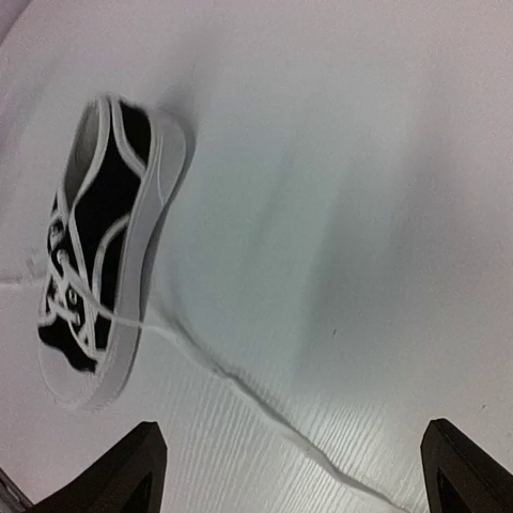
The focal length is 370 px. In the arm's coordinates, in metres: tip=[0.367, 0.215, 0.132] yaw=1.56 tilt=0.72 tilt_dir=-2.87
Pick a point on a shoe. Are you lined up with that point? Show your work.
Shoe: pixel (96, 246)
Spot straight below the gripper: (345, 384)
Gap right in the picture ≈ -0.150 m
Gap up in the picture ≈ 0.088 m
Picture right, in the arm's axes = (cos(yaw), sin(yaw)) = (cos(1.56), sin(1.56)) = (0.011, 1.000)
Picture up, in the arm's axes = (-sin(yaw), cos(yaw)) = (-1.000, 0.011)
Move = gap right · picture right + gap up · picture up = -0.150 · (0.011, 1.000) + 0.088 · (-1.000, 0.011) = (-0.090, -0.149) m
Goal = tip + move = (0.367, 0.215) + (-0.090, -0.149) = (0.277, 0.066) m
Length of the move = √((-0.090)² + (-0.149)²) = 0.174 m
Lined up (within 0.02 m)? 0.174 ≥ 0.02, so no
